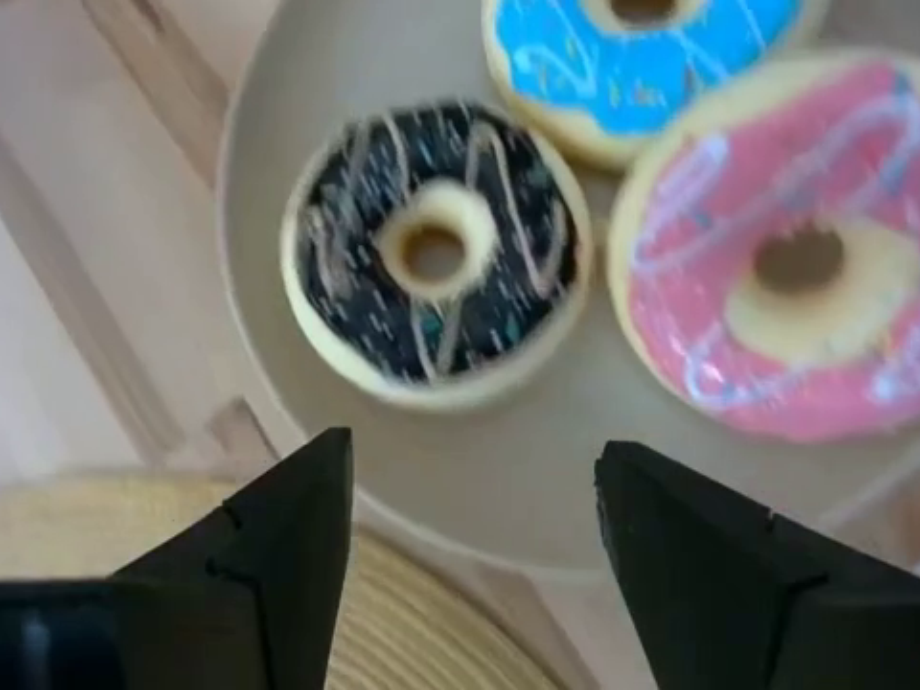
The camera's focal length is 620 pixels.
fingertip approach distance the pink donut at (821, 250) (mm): 34
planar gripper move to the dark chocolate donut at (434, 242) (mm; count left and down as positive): (8, -26)
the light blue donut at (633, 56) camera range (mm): 146
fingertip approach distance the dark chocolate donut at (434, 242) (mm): 67
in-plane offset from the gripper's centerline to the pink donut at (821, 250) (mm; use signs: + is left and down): (-74, -31)
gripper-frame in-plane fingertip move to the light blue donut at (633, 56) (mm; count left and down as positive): (-39, -71)
